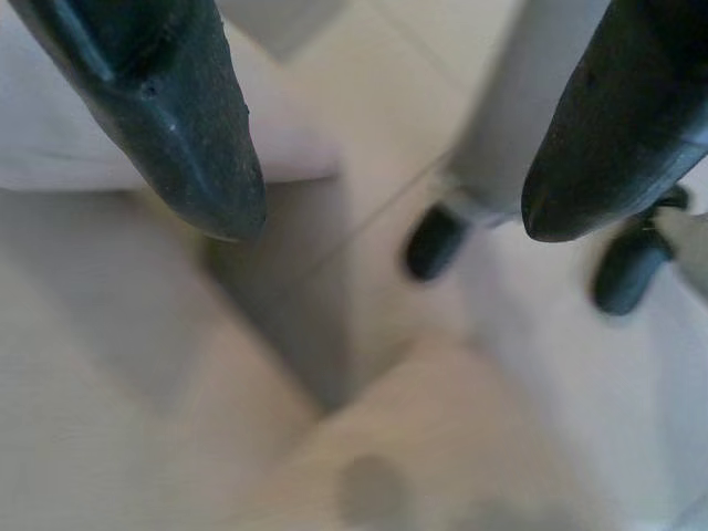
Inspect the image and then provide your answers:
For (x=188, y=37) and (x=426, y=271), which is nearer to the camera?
(x=188, y=37)

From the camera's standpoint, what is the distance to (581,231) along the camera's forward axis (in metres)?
0.093

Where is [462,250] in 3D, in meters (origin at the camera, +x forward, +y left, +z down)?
(0.636, -0.154, -0.014)

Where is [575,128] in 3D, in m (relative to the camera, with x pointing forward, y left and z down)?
(0.079, -0.039, -0.023)

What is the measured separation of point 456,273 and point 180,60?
609 millimetres

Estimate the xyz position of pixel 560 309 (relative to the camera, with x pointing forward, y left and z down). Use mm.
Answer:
(617, -284, 67)

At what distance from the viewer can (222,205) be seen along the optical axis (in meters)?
0.081

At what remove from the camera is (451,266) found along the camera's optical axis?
0.642 metres

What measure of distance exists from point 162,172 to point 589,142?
2.74 inches

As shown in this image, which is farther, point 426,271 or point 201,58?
point 426,271

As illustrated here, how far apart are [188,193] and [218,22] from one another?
2.7cm

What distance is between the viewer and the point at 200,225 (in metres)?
0.088

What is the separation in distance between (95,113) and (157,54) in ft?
0.042

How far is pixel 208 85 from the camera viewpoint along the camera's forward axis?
6.6 centimetres

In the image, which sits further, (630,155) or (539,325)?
(539,325)

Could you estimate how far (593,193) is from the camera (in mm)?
79

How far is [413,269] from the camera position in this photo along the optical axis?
2.150 feet

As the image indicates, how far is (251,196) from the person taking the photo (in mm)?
91

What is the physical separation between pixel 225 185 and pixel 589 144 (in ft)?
0.204

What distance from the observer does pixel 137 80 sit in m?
0.056
